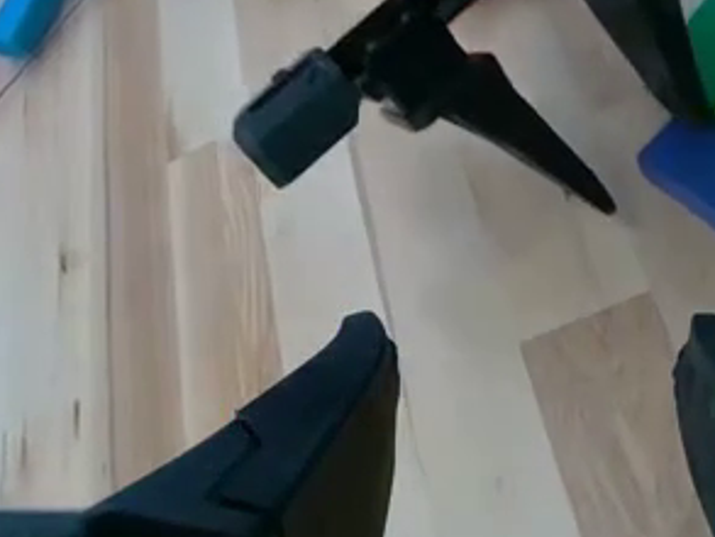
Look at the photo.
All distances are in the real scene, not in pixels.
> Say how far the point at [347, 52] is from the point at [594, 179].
About 9.1 cm apart.
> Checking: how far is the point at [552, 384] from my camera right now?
25.0 cm from the camera.
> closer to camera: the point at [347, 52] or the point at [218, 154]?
The point at [347, 52] is nearer the lens.
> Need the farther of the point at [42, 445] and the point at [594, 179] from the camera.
the point at [42, 445]
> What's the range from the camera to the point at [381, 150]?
32.0 cm or so.
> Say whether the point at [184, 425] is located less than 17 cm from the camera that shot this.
no
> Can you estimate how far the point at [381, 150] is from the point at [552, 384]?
It's about 12.2 cm.
